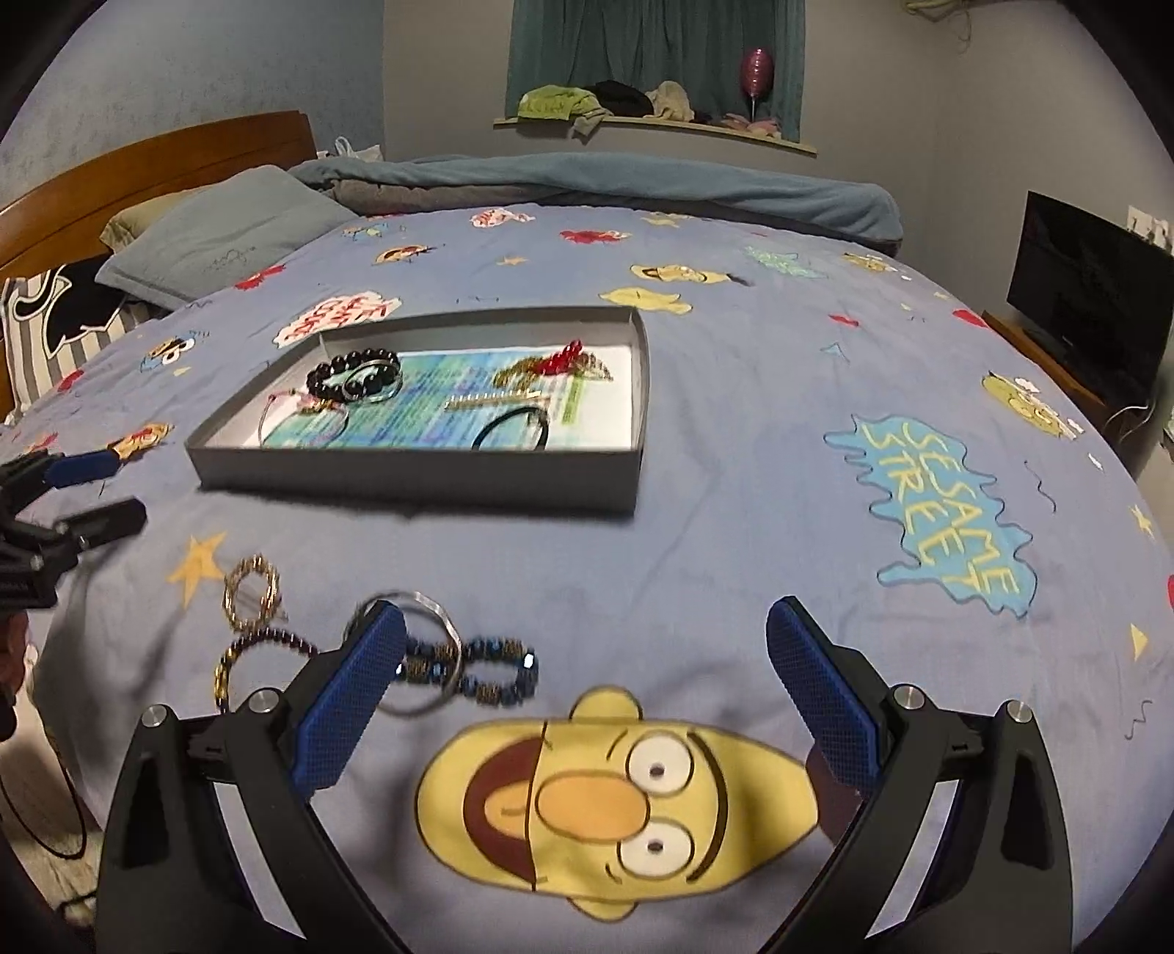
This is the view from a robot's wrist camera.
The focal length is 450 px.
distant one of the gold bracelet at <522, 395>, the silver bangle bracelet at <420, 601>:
the gold bracelet
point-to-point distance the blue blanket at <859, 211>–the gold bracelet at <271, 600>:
52.8 in
